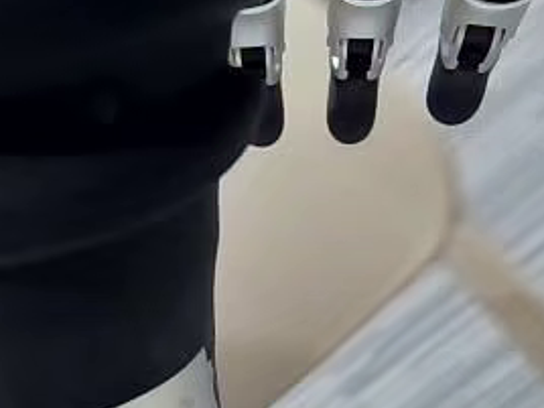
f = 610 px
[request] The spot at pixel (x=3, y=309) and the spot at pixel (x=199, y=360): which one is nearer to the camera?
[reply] spot at pixel (x=3, y=309)
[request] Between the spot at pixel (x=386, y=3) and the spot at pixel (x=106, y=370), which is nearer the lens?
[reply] spot at pixel (x=106, y=370)
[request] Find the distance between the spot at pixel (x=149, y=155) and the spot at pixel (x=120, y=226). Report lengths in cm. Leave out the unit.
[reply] 0.8
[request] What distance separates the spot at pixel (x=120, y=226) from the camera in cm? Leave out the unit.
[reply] 6.2
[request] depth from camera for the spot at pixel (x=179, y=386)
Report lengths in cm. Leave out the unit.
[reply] 8.3
